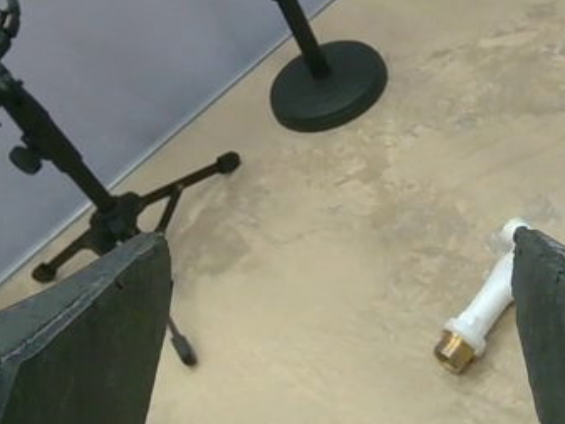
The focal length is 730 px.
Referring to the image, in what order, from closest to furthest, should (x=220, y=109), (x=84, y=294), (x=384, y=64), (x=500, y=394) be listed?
(x=84, y=294), (x=500, y=394), (x=384, y=64), (x=220, y=109)

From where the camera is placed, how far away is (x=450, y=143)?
55.7 cm

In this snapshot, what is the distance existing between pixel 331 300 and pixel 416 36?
11.31 inches

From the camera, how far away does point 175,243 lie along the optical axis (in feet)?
1.989

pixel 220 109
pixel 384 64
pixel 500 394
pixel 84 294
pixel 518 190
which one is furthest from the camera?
pixel 220 109

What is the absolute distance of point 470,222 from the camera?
0.500 m

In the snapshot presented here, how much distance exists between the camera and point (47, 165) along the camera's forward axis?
0.714 meters

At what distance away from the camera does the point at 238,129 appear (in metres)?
0.675

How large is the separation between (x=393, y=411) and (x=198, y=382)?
0.463ft

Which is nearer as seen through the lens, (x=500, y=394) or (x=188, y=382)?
(x=500, y=394)

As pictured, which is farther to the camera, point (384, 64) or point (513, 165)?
point (384, 64)

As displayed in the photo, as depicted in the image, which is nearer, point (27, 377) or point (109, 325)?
point (27, 377)

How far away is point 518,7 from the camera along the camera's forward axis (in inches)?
24.80

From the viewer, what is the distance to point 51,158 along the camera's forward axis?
510mm

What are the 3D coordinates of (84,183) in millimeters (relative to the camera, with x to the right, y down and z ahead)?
(-142, -21, 539)

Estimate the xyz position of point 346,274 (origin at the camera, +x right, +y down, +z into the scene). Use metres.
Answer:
(0.046, 0.043, 0.516)

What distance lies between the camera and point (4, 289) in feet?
2.198

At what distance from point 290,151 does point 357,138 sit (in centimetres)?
6.1

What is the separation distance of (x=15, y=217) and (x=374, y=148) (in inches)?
14.00

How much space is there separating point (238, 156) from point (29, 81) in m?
0.207

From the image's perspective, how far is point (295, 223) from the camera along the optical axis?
567mm

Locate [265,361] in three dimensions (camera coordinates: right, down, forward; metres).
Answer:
(-0.010, 0.098, 0.496)

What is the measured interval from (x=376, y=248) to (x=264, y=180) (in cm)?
13.6
